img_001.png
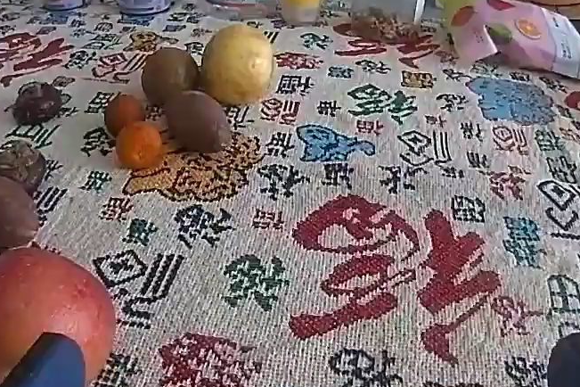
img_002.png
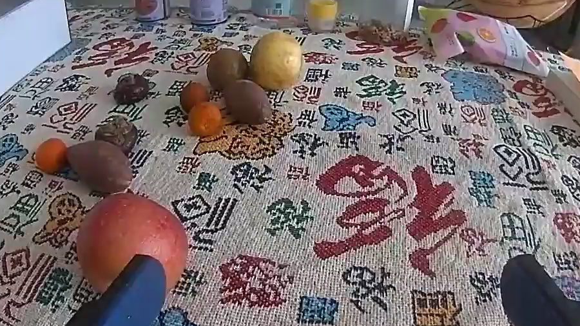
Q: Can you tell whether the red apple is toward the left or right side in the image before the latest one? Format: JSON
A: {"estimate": "left"}
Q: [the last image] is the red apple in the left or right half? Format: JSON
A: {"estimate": "left"}
